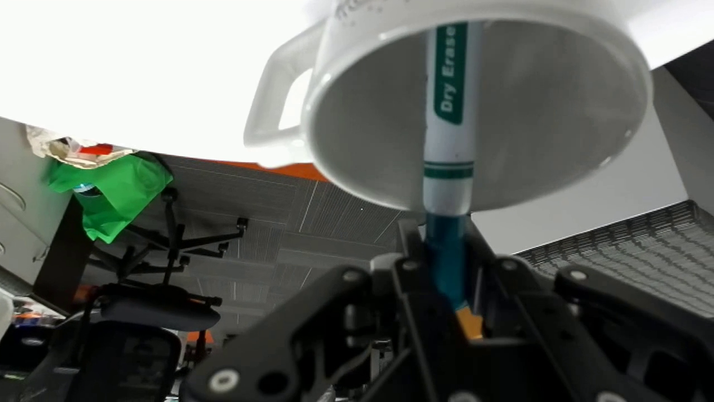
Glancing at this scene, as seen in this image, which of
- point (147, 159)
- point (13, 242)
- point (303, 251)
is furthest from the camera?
point (303, 251)

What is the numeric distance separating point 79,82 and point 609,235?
86.1 cm

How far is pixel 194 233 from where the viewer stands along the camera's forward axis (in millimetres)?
2445

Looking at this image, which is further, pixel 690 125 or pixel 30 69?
pixel 690 125

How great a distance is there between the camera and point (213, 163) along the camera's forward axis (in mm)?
1734

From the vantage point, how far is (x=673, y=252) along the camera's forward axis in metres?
0.793

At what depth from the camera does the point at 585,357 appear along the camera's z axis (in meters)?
0.080

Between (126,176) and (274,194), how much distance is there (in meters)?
0.624

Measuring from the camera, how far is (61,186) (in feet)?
4.958

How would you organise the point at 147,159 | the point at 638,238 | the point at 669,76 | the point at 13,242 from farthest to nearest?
1. the point at 147,159
2. the point at 13,242
3. the point at 669,76
4. the point at 638,238

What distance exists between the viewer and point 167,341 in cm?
230.5

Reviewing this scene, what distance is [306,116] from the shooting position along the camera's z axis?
105 mm

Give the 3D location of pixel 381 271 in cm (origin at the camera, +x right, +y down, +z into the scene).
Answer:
(0.7, 2.2, 13.1)

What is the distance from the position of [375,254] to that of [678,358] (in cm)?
256.5

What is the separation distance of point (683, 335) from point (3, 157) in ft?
5.413

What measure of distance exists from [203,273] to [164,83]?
126.78 inches

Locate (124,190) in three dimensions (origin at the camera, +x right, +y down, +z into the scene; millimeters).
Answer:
(-917, -46, 1595)

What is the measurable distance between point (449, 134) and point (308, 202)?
6.328ft

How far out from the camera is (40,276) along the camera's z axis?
162.2 centimetres

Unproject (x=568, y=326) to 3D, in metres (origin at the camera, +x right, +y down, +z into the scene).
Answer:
(0.047, 0.028, 0.092)

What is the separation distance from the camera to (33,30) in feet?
0.667

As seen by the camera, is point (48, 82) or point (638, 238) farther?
point (638, 238)

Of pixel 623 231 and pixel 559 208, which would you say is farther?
pixel 559 208
